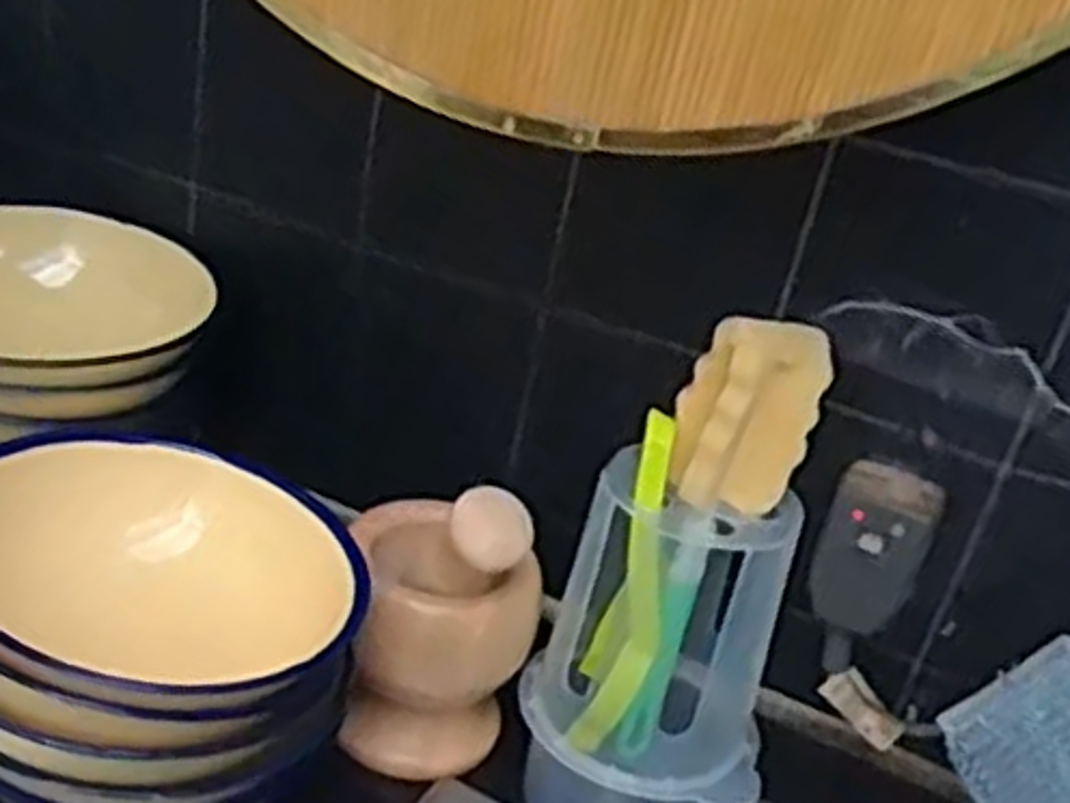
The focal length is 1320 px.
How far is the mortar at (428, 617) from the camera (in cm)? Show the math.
Edges: (467, 490), (448, 779)
Actual size ≈ 14.5 cm
Size in the image = √((467 - 448)² + (779 - 490)²) = 290 px
Distance from the camera = focal length × actual size / size in the image = 1320 × 14.5 / 290 = 66.0 cm
